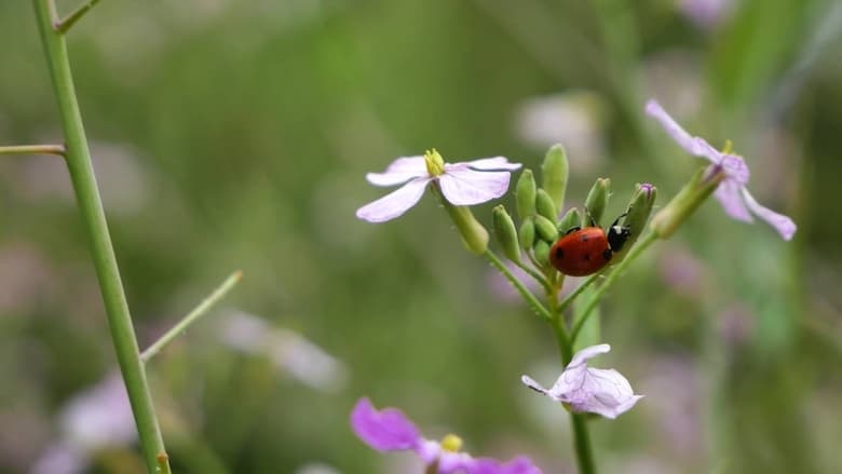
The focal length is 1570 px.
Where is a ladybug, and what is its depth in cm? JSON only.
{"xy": [587, 248], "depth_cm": 13.5}
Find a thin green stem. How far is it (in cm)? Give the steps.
Position in the image: (612, 280)
Opposite edges: (570, 340), (651, 231)
Size in pixels = √((651 - 570)² + (340 - 231)²) = 136 px
Physical size ≈ 1.2 cm
Depth = focal length · physical size / size in pixels = 1570 · 1.2 / 136 = 13.9 cm
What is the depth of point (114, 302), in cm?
13.5
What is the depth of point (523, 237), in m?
0.141
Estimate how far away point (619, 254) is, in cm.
14.1
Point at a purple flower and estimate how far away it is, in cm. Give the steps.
Position in the image: (447, 176)
Opposite edges: (356, 211), (518, 167)
Size in pixels = √((518 - 356)² + (211 - 167)²) = 168 px
Physical size ≈ 1.5 cm
Depth = focal length · physical size / size in pixels = 1570 · 1.5 / 168 = 14.0 cm
